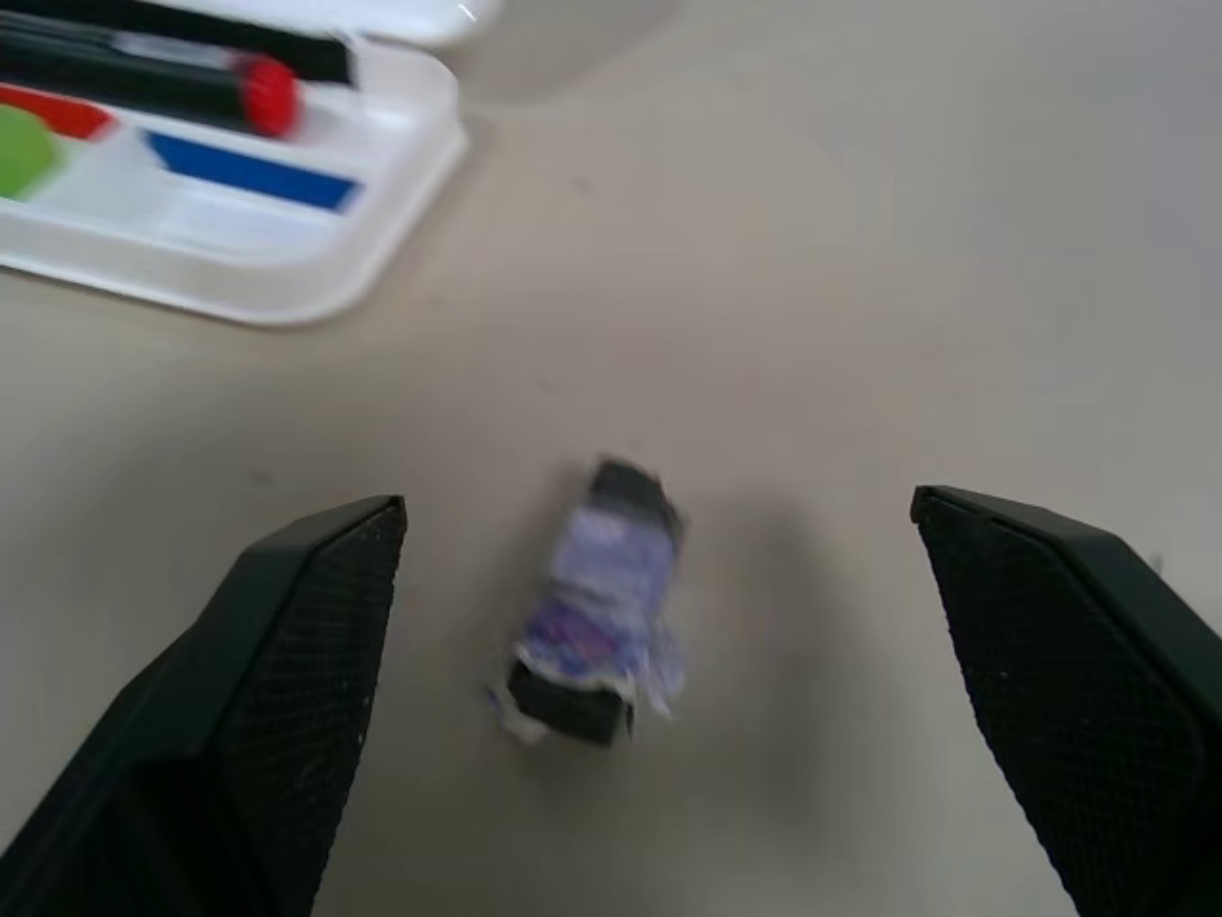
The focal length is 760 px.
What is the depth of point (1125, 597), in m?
0.066
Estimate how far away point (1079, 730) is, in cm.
6.7
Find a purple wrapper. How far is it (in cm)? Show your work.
Position in the image: (596, 627)
Edges: (565, 736), (667, 497)
Size in the image = sqrt((667 - 565)**2 + (736 - 497)**2) = 260 px
True size ~ 4.1 cm
Depth = focal length * true size / size in the image = 760 * 4.1 / 260 = 12.0 cm
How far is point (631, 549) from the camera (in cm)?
11.8
